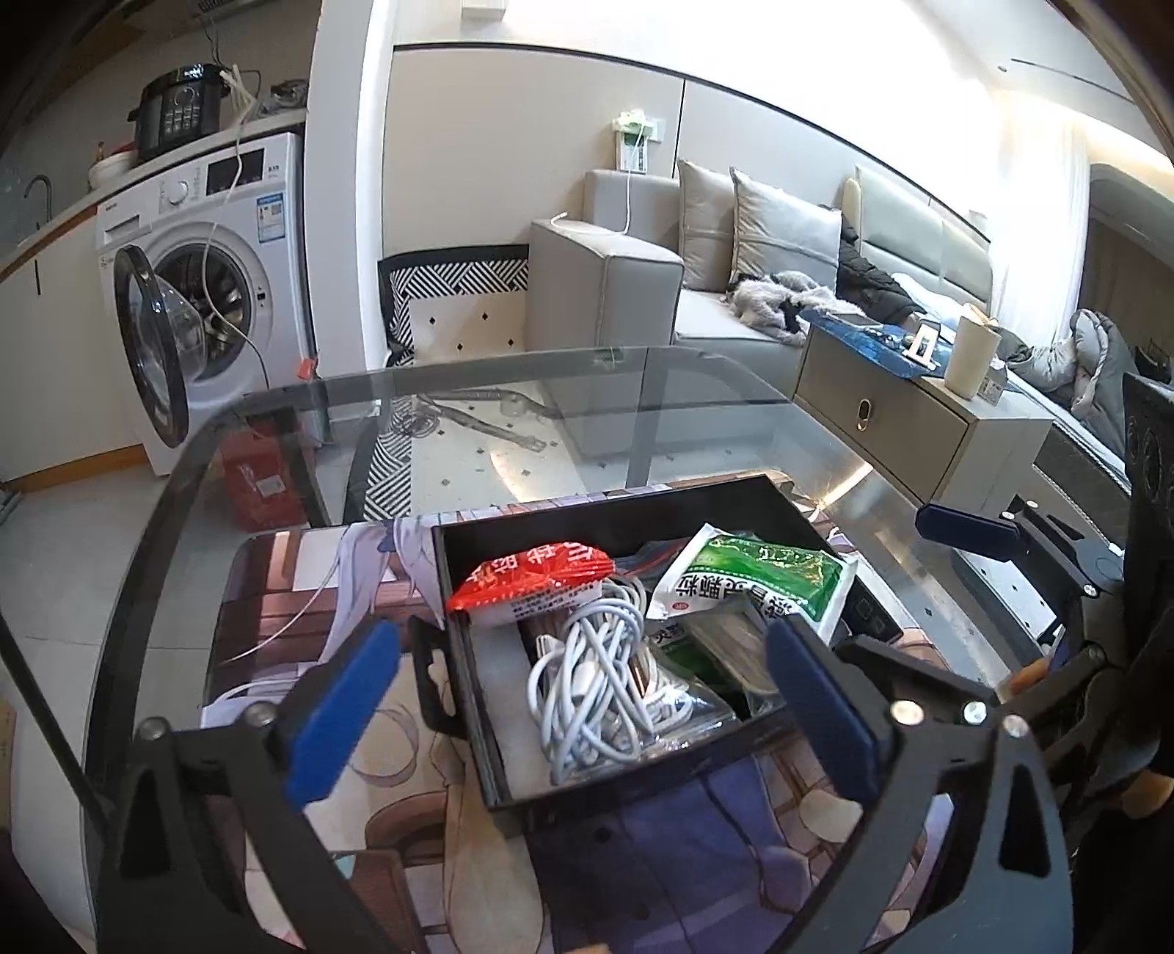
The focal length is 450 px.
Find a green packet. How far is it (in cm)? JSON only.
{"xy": [719, 564], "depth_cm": 18.9}
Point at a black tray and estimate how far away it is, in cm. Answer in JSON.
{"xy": [617, 525], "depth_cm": 21.9}
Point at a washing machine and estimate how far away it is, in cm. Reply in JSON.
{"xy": [263, 316], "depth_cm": 81.1}
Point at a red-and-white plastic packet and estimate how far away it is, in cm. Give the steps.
Position in the image: (548, 577)
Edge pixels: (447, 603), (612, 562)
Size in the image = √((612 - 447)² + (603 - 562)²) = 170 px
Physical size ≈ 6.3 cm
Distance = focal length × physical size / size in the image = 450 × 6.3 / 170 = 16.7 cm
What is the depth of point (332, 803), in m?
0.14
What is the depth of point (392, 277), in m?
1.32
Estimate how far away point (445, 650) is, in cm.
16.8
